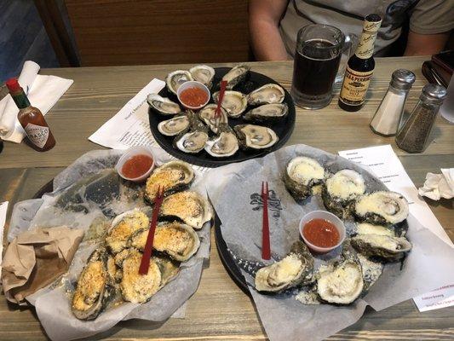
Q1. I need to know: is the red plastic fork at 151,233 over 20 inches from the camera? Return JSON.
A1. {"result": true}

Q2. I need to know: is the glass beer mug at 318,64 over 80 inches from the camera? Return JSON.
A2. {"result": false}

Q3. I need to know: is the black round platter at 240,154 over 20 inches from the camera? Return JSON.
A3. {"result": true}

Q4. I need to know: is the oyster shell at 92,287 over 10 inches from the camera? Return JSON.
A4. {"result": true}

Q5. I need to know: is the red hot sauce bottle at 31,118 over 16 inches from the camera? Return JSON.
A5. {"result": true}

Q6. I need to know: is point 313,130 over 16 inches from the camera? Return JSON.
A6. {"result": true}

